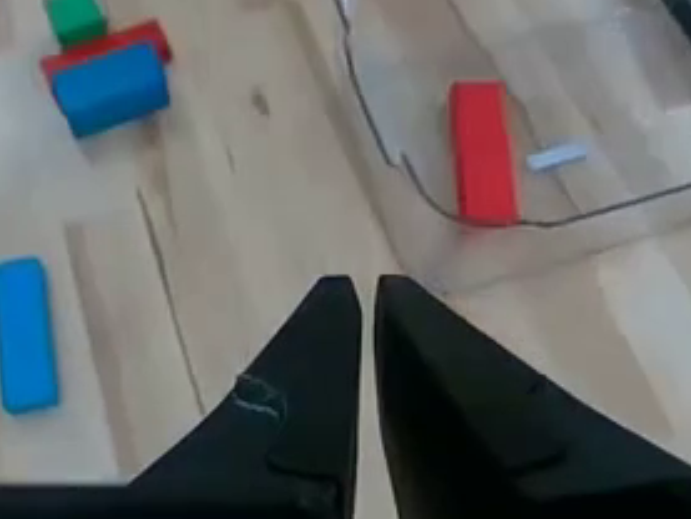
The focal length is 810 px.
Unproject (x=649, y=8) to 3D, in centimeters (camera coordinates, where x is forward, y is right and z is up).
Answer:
(52.3, 19.8, 16.4)

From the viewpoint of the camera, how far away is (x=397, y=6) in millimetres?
510

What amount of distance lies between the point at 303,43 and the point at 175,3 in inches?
3.42

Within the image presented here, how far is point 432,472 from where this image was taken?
8.3cm

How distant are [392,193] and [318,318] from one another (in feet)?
1.219

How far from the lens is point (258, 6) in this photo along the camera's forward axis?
0.503 m

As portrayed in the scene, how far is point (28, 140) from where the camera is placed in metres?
0.452

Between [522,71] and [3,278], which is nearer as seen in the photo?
[3,278]

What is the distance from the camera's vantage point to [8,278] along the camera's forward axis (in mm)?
406

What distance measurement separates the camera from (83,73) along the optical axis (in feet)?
1.443

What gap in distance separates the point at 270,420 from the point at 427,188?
39.9cm

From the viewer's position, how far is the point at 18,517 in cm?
3.5

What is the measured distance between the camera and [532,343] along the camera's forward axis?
0.430m

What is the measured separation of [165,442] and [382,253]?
148 millimetres

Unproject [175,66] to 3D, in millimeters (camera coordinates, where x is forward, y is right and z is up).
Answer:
(480, -103, 118)

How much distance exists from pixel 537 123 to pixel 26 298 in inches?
11.92

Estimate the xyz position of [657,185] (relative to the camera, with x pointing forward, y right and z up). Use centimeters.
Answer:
(47.2, 17.8, 4.3)

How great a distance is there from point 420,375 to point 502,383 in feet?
0.037

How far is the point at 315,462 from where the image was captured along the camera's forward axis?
6.3 centimetres

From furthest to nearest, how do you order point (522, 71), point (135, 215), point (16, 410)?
point (522, 71) > point (135, 215) > point (16, 410)

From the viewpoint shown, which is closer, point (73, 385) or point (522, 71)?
point (73, 385)

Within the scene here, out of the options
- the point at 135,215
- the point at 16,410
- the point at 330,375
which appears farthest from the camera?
the point at 135,215

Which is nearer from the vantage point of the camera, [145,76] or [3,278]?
[3,278]
